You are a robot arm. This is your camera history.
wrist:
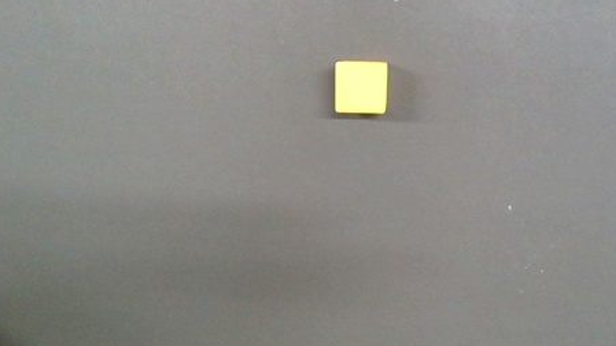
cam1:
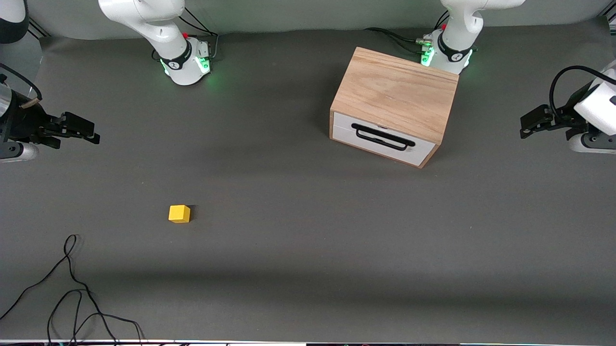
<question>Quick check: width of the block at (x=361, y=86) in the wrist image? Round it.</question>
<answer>5 cm</answer>
